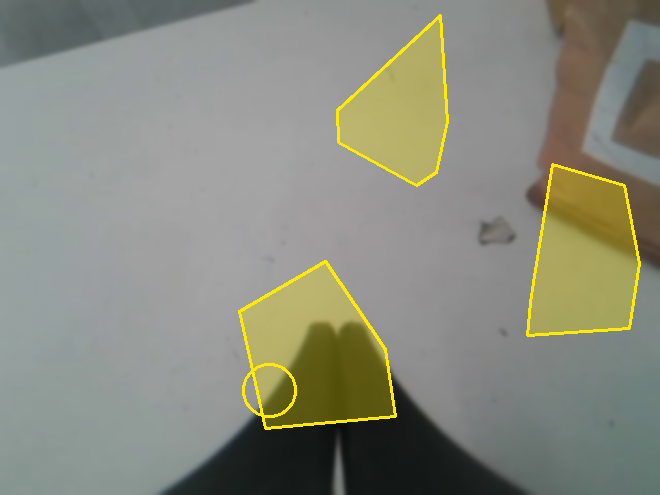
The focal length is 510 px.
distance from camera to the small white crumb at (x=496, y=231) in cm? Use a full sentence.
Relative to the camera, the small white crumb at (x=496, y=231) sits at a depth of 31.4 cm.
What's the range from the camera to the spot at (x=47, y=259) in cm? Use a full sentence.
From the lens, the spot at (x=47, y=259) is about 37.8 cm away.
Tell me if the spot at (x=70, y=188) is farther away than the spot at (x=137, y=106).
Nope.
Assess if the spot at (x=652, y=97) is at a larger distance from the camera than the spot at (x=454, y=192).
Nope.
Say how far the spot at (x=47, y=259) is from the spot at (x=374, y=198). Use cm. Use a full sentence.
The segment joining the spot at (x=47, y=259) and the spot at (x=374, y=198) has a length of 24.3 cm.
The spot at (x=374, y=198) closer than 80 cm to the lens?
Yep.
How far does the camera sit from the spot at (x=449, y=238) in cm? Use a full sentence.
In camera coordinates, the spot at (x=449, y=238) has a depth of 31.7 cm.
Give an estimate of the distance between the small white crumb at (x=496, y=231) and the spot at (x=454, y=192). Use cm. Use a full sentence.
The direct distance between the small white crumb at (x=496, y=231) and the spot at (x=454, y=192) works out to 4.5 cm.
